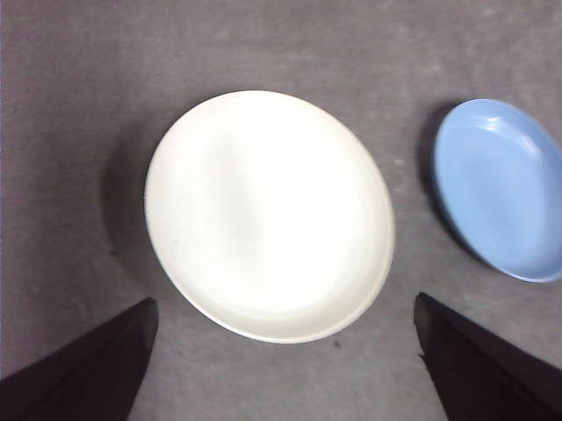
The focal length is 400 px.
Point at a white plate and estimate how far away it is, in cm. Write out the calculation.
Location: (270, 215)
Edge pixels: (194, 108), (346, 326)
Apparent size = √((346 − 194)² + (326 − 108)²) = 266 px
True size ≈ 20.4 cm
Depth = focal length × true size / apparent size = 400 × 20.4 / 266 = 30.7 cm
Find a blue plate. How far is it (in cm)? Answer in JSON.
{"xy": [502, 189], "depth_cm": 43.9}
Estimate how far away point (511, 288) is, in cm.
40.6
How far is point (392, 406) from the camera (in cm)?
32.4
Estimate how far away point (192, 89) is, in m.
0.34
